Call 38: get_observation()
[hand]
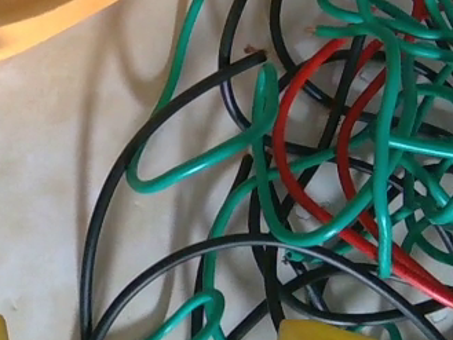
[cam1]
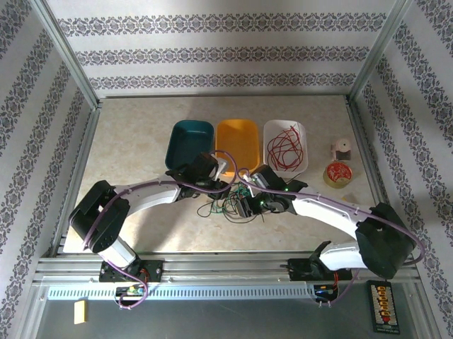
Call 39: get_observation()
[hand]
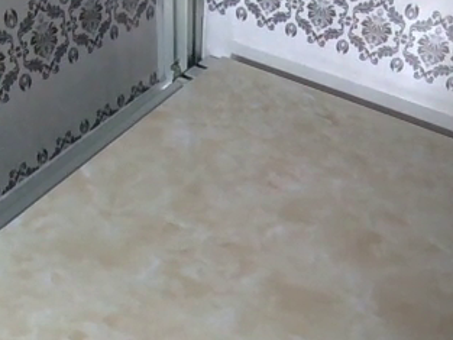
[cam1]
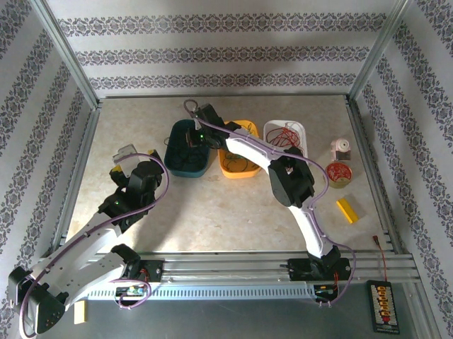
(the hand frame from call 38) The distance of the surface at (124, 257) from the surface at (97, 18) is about 6.9 cm.
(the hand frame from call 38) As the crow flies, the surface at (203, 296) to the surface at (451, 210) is 7.3 cm.
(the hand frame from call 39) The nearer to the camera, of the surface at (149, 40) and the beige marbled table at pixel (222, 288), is the beige marbled table at pixel (222, 288).
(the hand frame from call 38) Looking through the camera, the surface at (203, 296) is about 14.9 cm away.
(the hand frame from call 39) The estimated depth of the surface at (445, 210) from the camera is 47.2 cm.
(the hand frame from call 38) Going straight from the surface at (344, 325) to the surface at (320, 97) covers 6.8 cm.
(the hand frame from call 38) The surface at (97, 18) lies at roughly 15.3 cm from the camera.
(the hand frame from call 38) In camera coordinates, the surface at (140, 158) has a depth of 15.4 cm.
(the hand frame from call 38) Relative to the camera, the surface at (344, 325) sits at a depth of 16.2 cm.
